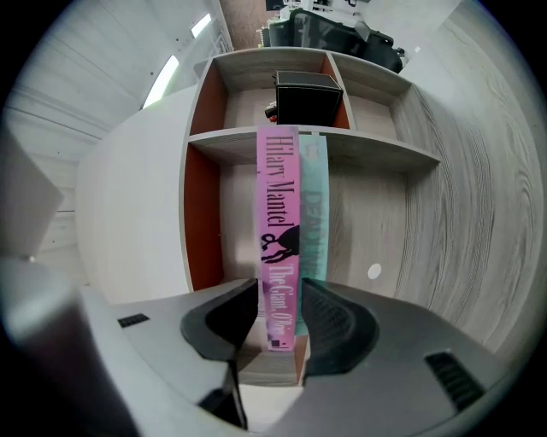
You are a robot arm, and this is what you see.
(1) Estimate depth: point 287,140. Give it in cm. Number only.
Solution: 9.4
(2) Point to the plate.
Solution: not in the image
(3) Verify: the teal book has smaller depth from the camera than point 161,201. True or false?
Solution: true
